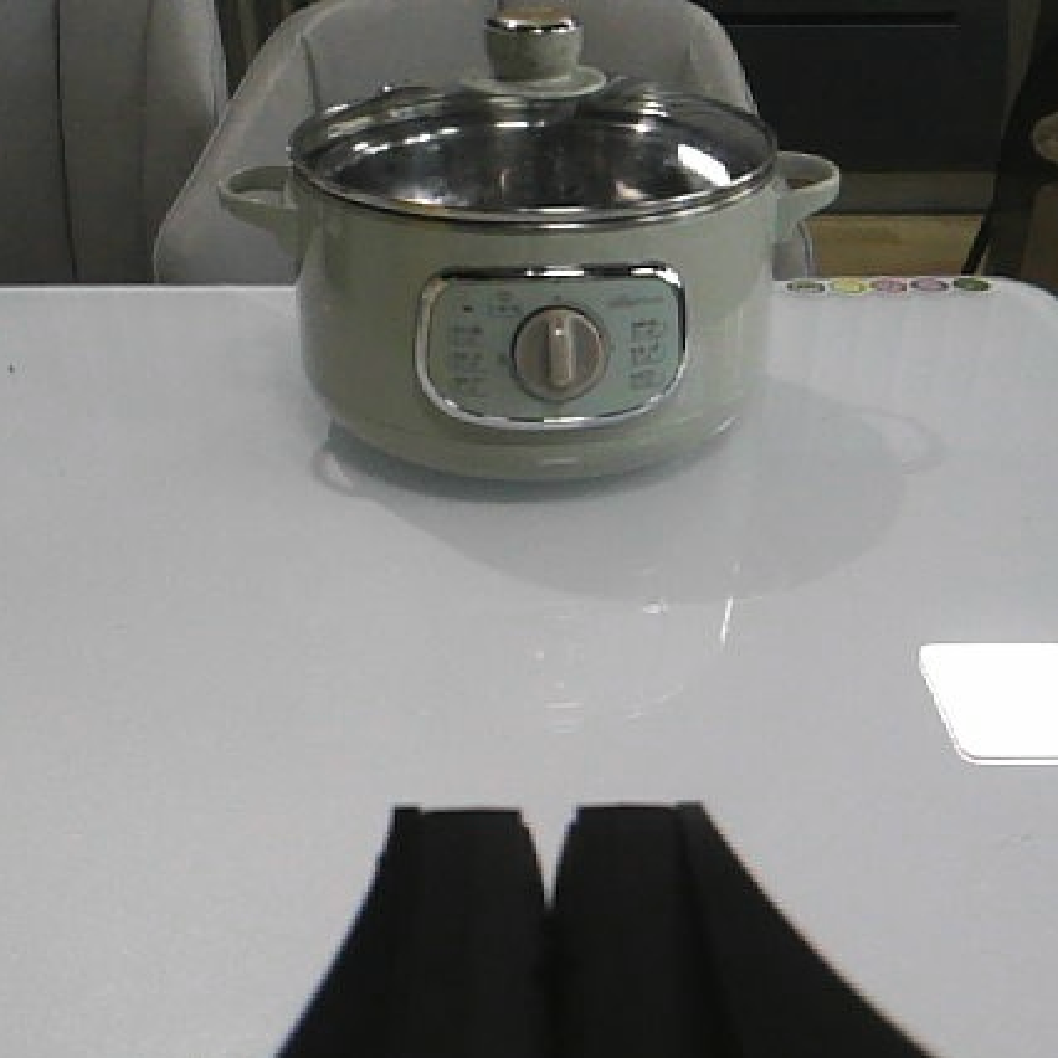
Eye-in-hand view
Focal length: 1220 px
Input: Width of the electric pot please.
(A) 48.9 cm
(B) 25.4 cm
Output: B
